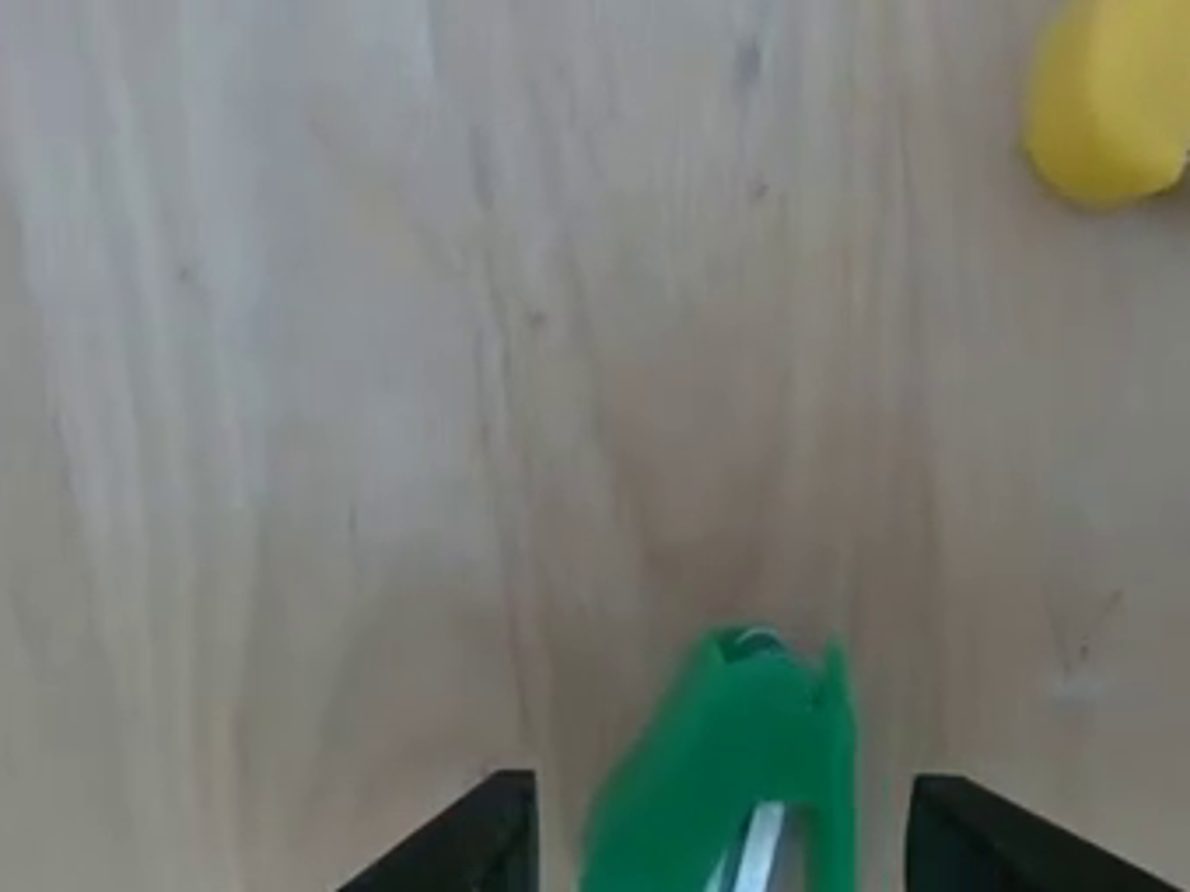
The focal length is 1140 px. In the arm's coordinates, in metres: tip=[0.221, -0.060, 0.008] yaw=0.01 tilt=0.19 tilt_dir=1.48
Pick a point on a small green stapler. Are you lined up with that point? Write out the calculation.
Small green stapler: at (715, 869)
Where the gripper would land: (708, 786)
Error right in the picture ~ 0.001 m
Error up in the picture ~ -0.009 m
Picture right, in the arm's axes = (cos(yaw), sin(yaw)) = (cos(0.01), sin(0.01)) = (1.000, 0.010)
Picture up, in the arm's axes = (-sin(yaw), cos(yaw)) = (-0.010, 1.000)
Move = error right * picture right + error up * picture up = 0.001 * (1.000, 0.010) + (-0.009) * (-0.010, 1.000) = (0.001, -0.009) m
New position = tip + move = (0.221, -0.060) + (0.001, -0.009) = (0.222, -0.069) m
Length of the move = sqrt(0.001**2 + (-0.009)**2) = 0.009 m
Lined up (within 0.02 m)? 0.009 < 0.02, so yes
